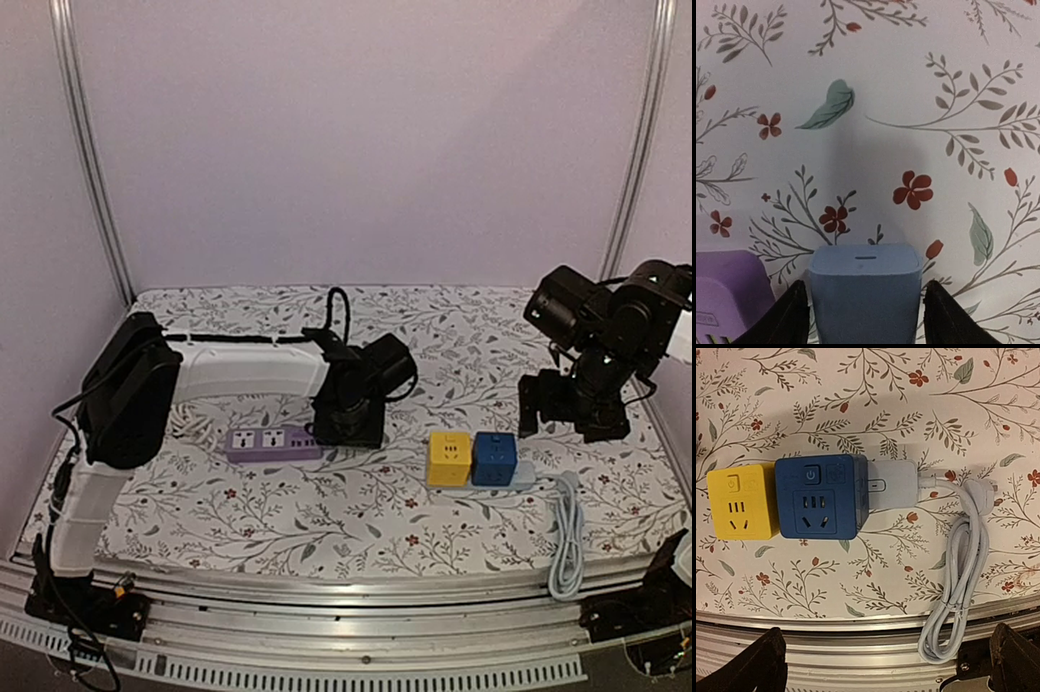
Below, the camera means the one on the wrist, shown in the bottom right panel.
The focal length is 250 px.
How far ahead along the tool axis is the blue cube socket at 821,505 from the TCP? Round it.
9 centimeters.
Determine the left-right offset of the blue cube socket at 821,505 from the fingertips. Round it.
4 centimeters left.
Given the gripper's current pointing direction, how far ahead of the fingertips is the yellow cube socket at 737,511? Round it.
10 centimeters.
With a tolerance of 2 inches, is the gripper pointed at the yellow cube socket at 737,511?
Nope.
